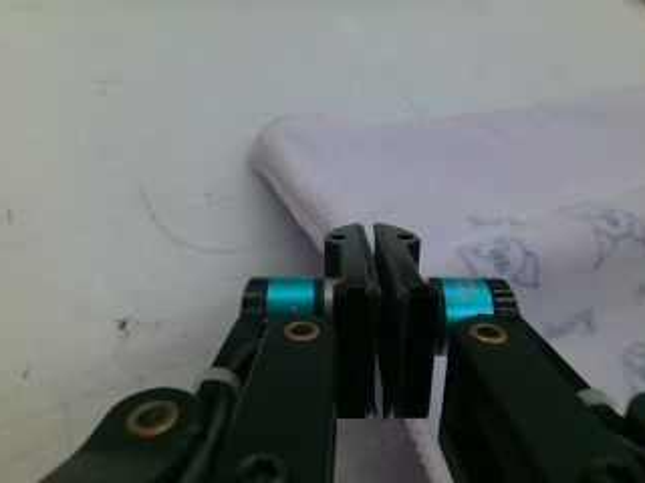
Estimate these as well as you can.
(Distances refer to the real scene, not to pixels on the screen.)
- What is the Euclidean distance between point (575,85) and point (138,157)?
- 28.4 cm
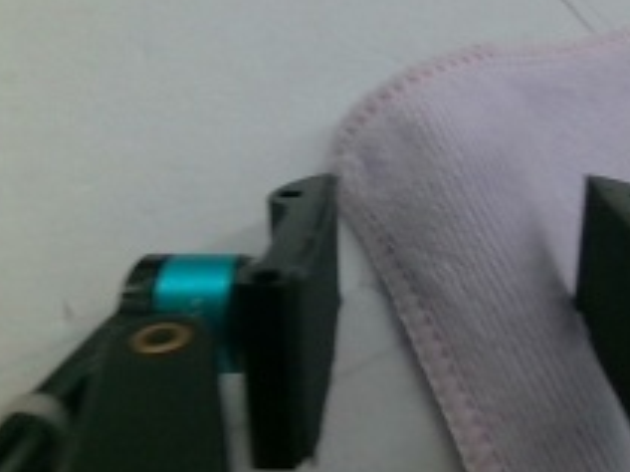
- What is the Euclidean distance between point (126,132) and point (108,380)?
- 7.1 cm
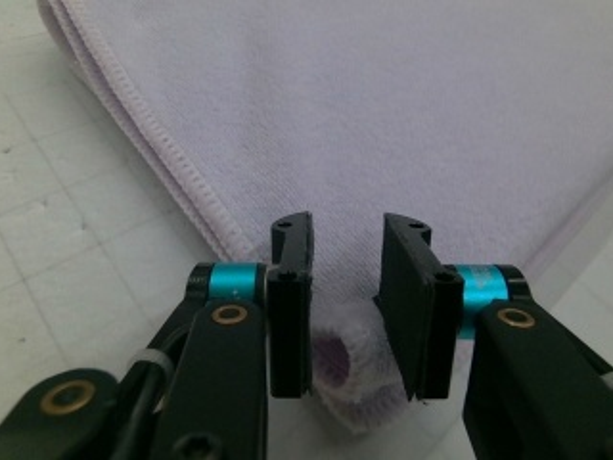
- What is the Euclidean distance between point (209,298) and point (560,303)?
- 11.5 cm
